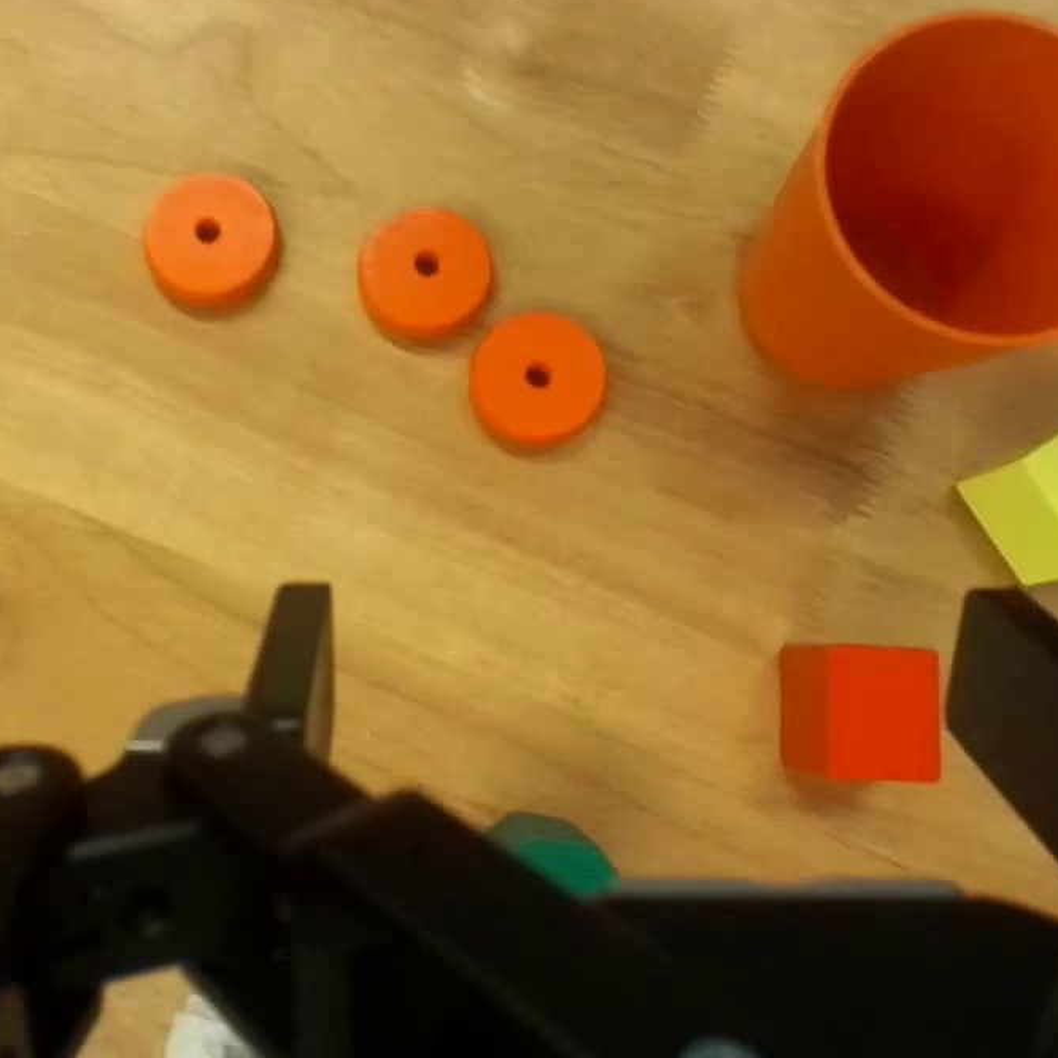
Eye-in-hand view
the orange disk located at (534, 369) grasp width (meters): 0.037
